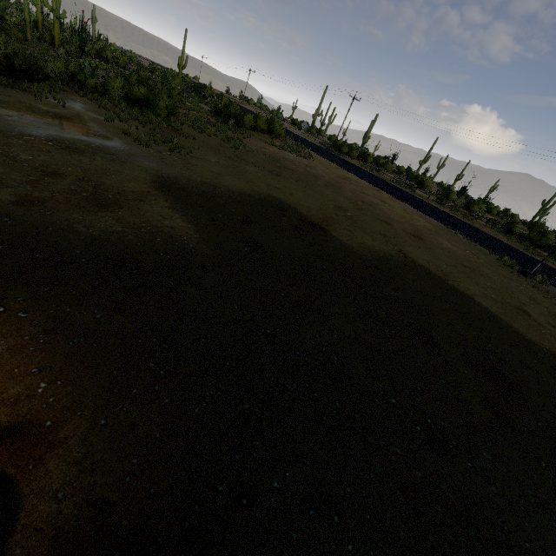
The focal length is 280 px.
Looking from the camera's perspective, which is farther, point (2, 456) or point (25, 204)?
point (25, 204)

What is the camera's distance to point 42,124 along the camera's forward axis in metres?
10.1

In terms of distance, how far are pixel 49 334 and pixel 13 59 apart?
1722 cm

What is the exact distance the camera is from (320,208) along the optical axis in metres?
13.1

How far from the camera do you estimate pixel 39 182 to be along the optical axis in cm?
655

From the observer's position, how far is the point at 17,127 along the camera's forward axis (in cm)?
904

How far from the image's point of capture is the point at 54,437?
2.56 meters

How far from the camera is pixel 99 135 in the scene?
11.4 metres

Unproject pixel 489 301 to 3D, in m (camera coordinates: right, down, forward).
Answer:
(7.76, 0.88, 10.20)

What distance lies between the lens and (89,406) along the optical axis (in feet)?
9.48

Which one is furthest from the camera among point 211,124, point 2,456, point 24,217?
point 211,124

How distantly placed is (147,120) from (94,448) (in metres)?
18.3

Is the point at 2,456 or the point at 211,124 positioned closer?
the point at 2,456

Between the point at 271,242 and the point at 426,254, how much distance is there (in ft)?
26.9

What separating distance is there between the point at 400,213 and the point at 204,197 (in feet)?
47.7

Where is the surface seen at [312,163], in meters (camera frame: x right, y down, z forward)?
(3.01, -10.02, 24.39)

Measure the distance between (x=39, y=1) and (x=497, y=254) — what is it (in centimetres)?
6952

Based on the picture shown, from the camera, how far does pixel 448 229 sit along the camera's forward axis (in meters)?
19.4

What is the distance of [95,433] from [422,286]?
366 inches

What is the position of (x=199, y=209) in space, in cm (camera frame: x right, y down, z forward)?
(-232, -201, 821)

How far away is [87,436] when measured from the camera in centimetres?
266

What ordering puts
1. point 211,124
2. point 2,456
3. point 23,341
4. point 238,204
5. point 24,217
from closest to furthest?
1. point 2,456
2. point 23,341
3. point 24,217
4. point 238,204
5. point 211,124

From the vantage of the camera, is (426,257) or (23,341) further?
(426,257)
